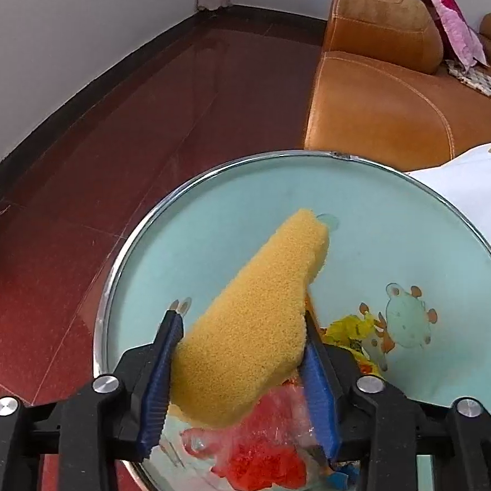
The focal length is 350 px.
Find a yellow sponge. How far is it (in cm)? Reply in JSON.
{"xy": [253, 332], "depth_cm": 10.1}
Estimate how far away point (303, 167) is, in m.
0.21
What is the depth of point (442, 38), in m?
1.05
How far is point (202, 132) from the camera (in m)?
1.29
